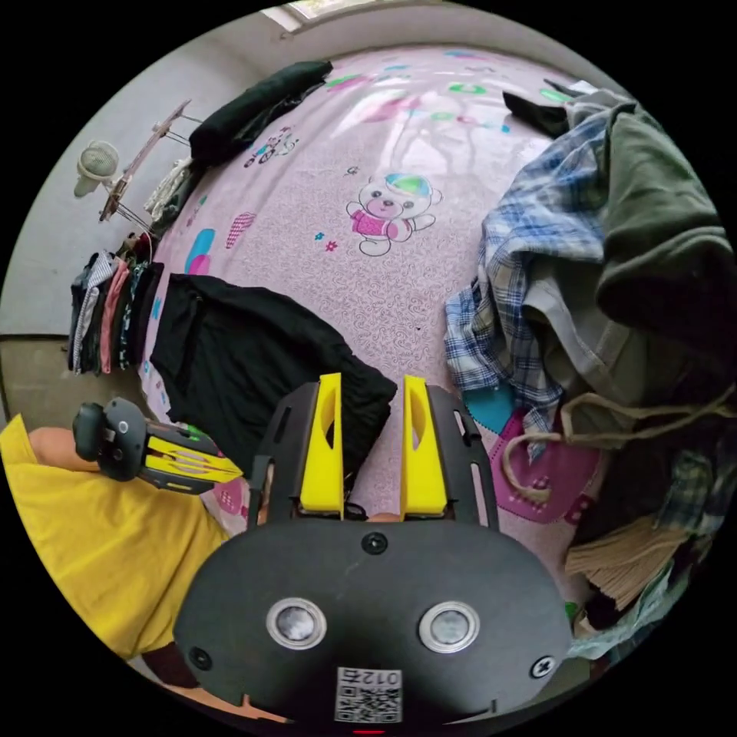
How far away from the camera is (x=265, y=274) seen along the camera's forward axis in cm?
26.4

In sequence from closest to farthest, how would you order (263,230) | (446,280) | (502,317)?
1. (502,317)
2. (446,280)
3. (263,230)

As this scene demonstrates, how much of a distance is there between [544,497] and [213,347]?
0.46 m

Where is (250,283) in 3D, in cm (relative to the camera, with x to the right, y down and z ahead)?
(-17.8, -13.6, 27.3)

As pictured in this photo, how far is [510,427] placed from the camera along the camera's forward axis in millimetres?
170

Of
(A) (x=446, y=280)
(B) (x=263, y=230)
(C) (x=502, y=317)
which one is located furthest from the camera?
(B) (x=263, y=230)

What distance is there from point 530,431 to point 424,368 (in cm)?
11.3

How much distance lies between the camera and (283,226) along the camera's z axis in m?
0.26

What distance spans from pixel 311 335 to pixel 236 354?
0.13m

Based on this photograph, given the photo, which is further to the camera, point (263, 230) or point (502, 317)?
point (263, 230)

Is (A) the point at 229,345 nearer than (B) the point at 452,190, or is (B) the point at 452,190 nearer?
(B) the point at 452,190

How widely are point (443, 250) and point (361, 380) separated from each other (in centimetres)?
15.7

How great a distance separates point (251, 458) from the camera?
0.25 m

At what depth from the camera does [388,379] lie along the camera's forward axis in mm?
188

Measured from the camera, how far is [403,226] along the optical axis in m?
0.20

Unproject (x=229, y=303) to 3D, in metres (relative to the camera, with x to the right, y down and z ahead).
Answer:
(-0.190, -0.097, 0.245)

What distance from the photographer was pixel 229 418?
0.845 ft

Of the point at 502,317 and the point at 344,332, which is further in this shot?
the point at 344,332

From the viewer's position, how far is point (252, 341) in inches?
9.36

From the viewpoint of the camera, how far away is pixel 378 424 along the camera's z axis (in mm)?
188

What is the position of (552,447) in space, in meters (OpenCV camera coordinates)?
(0.175, 0.070, 0.154)

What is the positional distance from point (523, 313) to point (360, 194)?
0.24 metres

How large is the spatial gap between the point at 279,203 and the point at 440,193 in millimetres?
253
